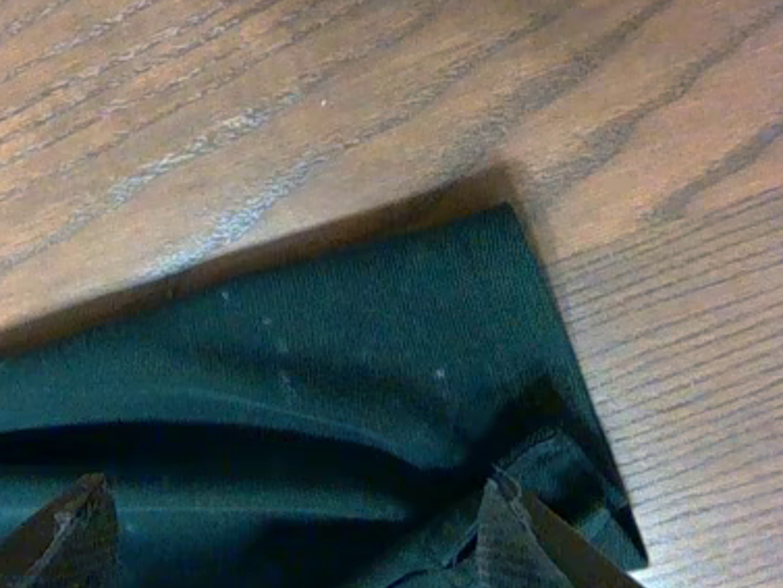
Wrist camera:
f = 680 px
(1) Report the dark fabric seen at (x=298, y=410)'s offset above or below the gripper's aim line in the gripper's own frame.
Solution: It's 4.3cm down.
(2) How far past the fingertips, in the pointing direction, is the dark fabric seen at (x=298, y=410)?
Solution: Estimated 9.0cm.
